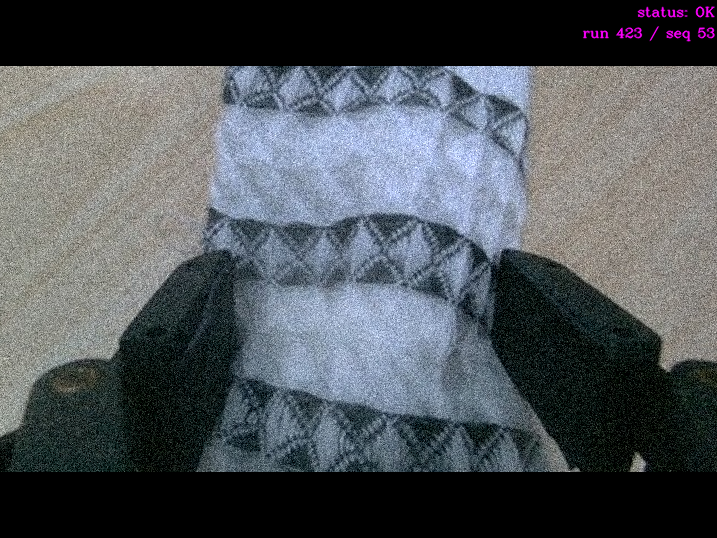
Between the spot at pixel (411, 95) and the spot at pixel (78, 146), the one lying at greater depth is the spot at pixel (78, 146).
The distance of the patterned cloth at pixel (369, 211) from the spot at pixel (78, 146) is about 84 mm.
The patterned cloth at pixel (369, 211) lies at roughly 90 mm from the camera.
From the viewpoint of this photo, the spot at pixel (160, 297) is 71 mm away.
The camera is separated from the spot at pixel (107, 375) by 60 mm.
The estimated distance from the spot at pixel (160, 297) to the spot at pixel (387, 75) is 64 mm.
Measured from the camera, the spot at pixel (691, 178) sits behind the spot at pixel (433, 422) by 56 mm.
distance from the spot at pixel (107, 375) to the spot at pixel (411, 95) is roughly 75 mm
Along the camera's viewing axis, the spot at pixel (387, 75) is 99 mm out.
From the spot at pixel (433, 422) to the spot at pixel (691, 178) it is 106 mm.
